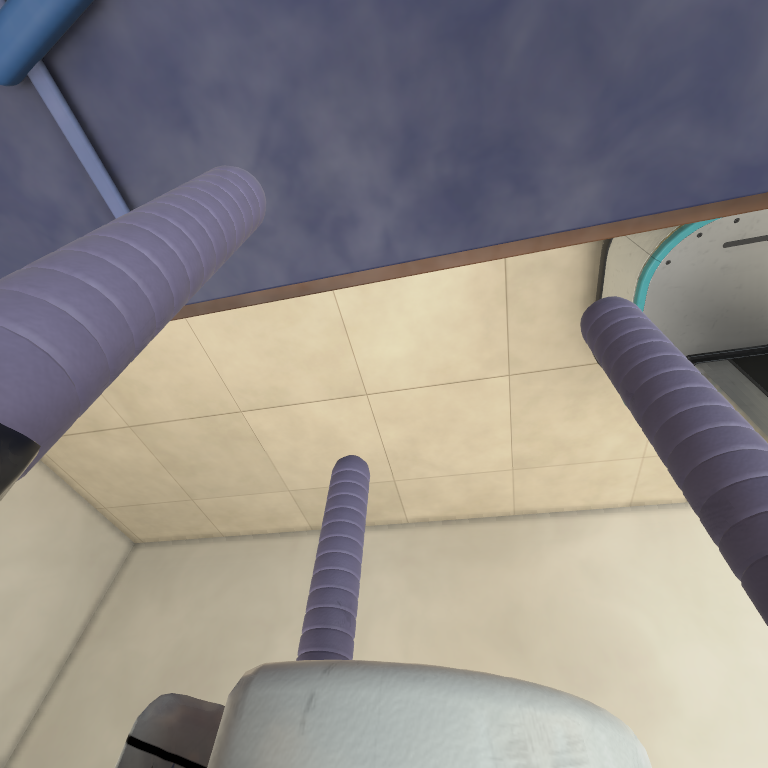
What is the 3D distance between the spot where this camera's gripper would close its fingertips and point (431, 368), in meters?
1.076

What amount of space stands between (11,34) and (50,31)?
15mm

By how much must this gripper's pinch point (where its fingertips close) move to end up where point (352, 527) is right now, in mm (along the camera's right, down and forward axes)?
(-17, 67, 6)

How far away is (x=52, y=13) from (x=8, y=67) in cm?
3.4

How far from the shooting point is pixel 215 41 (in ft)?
0.576

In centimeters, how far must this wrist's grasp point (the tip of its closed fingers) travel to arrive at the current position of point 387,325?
99.2

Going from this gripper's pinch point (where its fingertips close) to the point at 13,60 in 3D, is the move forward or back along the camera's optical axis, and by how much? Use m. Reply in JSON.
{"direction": "forward", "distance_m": 0.032}

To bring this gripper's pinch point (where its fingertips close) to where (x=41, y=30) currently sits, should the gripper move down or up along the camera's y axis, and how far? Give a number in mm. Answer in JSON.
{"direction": "up", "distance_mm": 134}

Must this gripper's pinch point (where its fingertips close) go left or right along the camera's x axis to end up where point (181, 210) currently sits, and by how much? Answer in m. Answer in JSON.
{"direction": "left", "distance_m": 0.043}

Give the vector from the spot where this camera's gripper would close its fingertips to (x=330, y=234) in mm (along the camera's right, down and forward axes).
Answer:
(-36, -71, 86)

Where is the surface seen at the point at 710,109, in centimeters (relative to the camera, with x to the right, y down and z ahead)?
(15.0, -12.6, 18.1)

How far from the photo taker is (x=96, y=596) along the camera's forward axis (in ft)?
5.758

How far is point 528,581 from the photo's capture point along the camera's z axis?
1.444m

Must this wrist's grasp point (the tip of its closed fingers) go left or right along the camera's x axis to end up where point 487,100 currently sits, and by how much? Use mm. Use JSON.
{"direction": "right", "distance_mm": 42}

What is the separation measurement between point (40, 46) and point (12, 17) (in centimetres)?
1.1

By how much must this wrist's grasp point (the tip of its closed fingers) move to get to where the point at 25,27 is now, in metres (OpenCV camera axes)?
(-0.155, -0.134, 0.024)

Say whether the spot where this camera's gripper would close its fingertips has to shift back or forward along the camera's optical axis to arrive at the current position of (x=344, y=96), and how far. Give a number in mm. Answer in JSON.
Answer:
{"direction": "forward", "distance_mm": 45}

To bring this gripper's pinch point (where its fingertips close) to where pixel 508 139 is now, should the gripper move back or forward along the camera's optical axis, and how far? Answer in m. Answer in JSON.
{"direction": "forward", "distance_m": 0.052}

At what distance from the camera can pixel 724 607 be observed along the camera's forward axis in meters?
1.256

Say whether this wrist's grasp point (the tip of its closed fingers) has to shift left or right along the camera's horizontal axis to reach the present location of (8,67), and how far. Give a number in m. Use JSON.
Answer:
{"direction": "left", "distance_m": 0.171}
